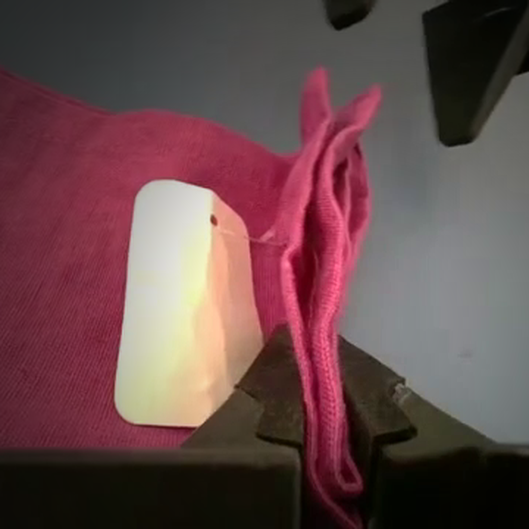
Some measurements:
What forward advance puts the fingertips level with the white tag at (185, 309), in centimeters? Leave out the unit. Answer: 0.9
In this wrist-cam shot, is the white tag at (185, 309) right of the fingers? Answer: no
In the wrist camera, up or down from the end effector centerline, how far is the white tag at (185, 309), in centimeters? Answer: up by 0.7
